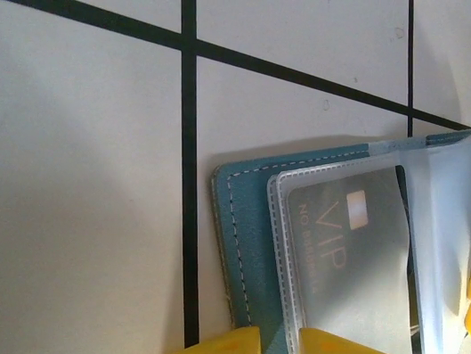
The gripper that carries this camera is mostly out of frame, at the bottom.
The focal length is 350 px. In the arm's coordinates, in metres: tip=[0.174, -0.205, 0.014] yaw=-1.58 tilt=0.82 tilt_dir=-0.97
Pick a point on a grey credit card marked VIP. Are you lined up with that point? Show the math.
Grey credit card marked VIP: pixel (345, 259)
Going straight down, the gripper lands at: (277, 344)
Gap right in the picture ~ 0.022 m
Gap up in the picture ~ 0.021 m
Picture right, in the arm's axes = (cos(yaw), sin(yaw)) = (cos(-1.58), sin(-1.58)) = (-0.009, -1.000)
Picture up, in the arm's axes = (-sin(yaw), cos(yaw)) = (1.000, -0.009)
Move = gap right * picture right + gap up * picture up = 0.022 * (-0.009, -1.000) + 0.021 * (1.000, -0.009) = (0.021, -0.022) m
New position = tip + move = (0.174, -0.205) + (0.021, -0.022) = (0.195, -0.227) m
Length of the move = sqrt(0.021**2 + (-0.022)**2) = 0.030 m
Lined up (within 0.02 m)? 0.030 >= 0.02, so no
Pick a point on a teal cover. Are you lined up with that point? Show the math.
Teal cover: pixel (247, 232)
Going straight down, the gripper lands at: (277, 344)
Gap right in the picture ~ -0.009 m
Gap up in the picture ~ 0.030 m
Picture right, in the arm's axes = (cos(yaw), sin(yaw)) = (cos(-1.58), sin(-1.58)) = (-0.009, -1.000)
Picture up, in the arm's axes = (-sin(yaw), cos(yaw)) = (1.000, -0.009)
Move = gap right * picture right + gap up * picture up = -0.009 * (-0.009, -1.000) + 0.030 * (1.000, -0.009) = (0.030, 0.009) m
New position = tip + move = (0.174, -0.205) + (0.030, 0.009) = (0.204, -0.196) m
Length of the move = sqrt(0.030**2 + 0.009**2) = 0.031 m
Lined up (within 0.02 m)? 0.031 >= 0.02, so no
